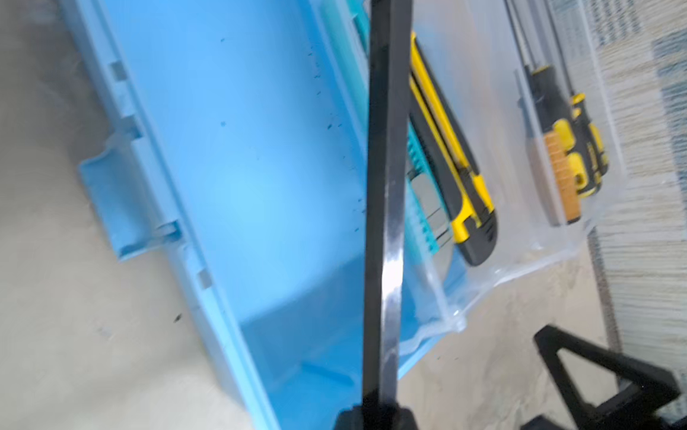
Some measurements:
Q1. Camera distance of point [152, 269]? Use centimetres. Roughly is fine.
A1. 22 centimetres.

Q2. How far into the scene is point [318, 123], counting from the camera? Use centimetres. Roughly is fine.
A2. 29 centimetres.

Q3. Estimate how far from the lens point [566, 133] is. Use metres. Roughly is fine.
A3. 0.24 metres.

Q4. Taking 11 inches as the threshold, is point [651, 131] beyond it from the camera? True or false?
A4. True.

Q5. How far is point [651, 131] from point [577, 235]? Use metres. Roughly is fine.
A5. 0.37 metres.

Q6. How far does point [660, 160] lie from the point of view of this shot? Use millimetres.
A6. 487 millimetres.

